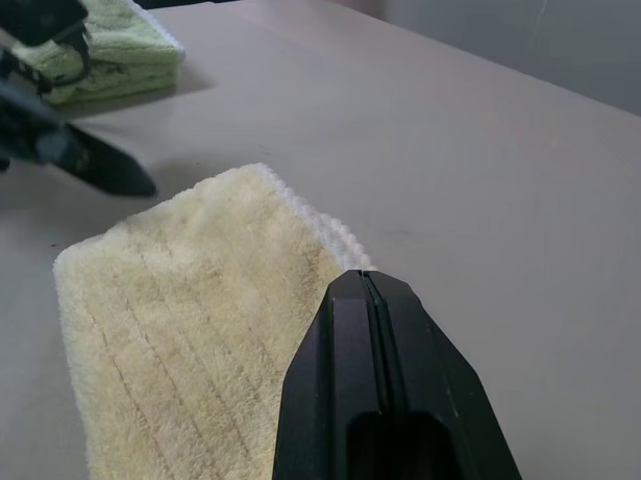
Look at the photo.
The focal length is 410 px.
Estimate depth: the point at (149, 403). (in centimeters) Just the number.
13.9
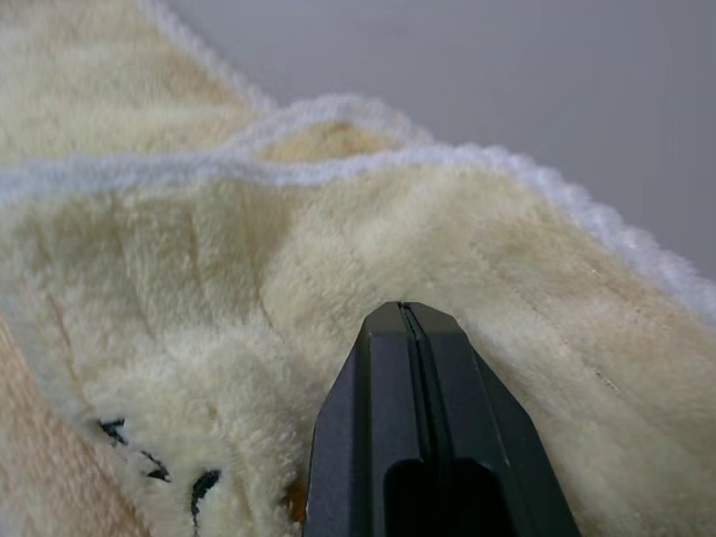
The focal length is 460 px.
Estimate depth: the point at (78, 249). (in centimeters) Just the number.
7.9
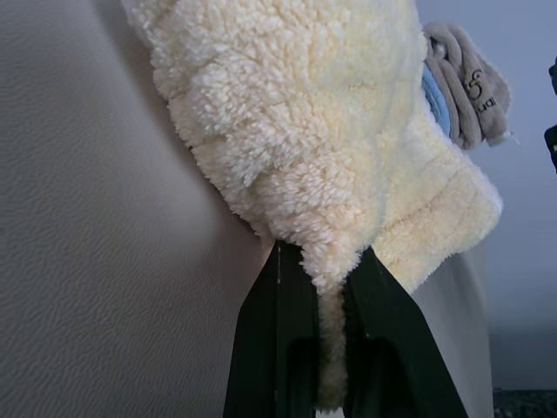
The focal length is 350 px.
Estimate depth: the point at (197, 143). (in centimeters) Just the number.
8.2
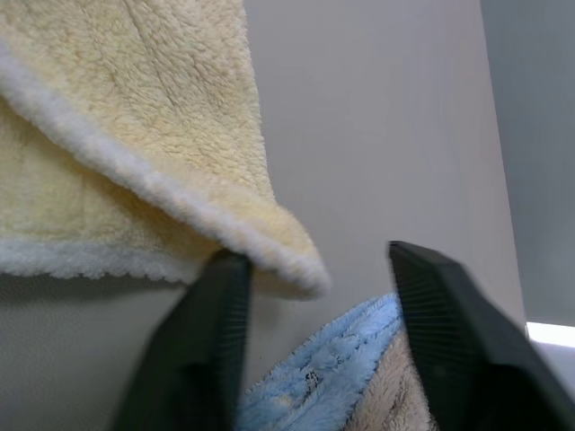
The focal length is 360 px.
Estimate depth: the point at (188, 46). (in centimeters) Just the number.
10.7
